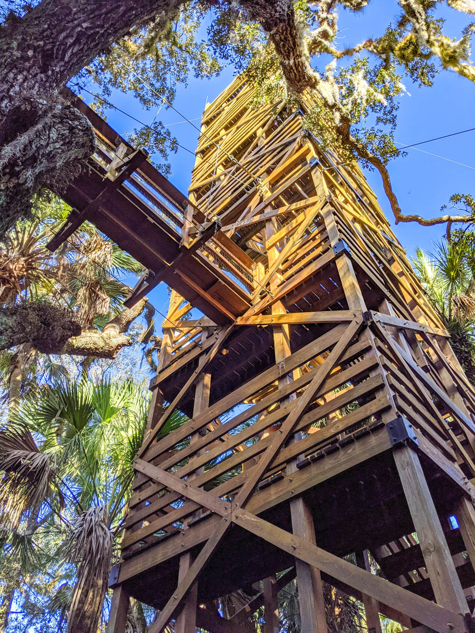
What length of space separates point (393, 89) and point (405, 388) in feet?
17.2

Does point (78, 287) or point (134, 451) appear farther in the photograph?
point (78, 287)

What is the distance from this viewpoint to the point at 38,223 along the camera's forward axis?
9031 mm

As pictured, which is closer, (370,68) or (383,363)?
(383,363)

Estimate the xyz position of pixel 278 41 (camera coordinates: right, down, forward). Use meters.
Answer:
(0.57, -3.88, 6.72)

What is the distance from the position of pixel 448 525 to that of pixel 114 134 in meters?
6.16

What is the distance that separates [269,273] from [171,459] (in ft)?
10.1

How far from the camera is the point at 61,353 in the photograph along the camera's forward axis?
30.4 feet

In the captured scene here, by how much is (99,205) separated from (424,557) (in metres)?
5.14

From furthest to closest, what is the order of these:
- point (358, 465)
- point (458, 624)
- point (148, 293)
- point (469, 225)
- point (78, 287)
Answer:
point (78, 287)
point (469, 225)
point (148, 293)
point (358, 465)
point (458, 624)

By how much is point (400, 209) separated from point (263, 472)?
18.2 feet

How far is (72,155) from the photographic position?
11.9 feet

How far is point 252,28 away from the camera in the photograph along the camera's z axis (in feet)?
27.7

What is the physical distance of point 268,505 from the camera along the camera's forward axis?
4660 mm

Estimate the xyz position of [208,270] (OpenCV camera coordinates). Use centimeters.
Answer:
(-42, -66, 687)

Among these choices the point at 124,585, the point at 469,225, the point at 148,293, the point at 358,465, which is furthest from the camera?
the point at 469,225

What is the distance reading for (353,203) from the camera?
9234 mm

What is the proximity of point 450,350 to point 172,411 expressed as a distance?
4730mm

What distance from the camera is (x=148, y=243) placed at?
6.47m

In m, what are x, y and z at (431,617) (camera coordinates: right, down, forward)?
(1.30, 2.02, 3.21)

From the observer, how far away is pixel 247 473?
5164 mm

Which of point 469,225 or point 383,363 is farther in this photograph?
point 469,225

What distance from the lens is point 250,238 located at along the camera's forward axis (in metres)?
9.95
